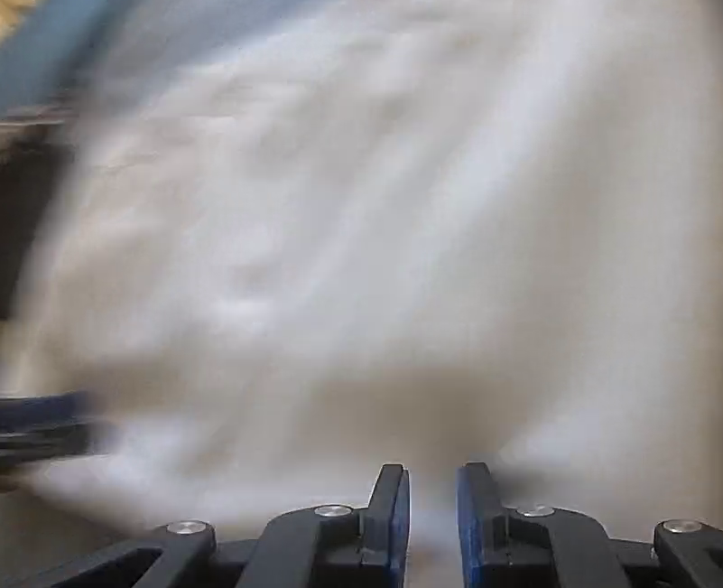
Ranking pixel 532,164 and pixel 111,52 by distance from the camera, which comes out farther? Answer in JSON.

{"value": "pixel 111,52"}

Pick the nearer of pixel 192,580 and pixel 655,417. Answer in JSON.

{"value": "pixel 192,580"}

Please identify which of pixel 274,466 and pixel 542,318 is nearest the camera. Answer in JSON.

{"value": "pixel 542,318"}

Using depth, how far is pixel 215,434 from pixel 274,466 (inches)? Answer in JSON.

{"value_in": 1.6}

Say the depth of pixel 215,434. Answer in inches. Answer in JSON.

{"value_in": 9.6}

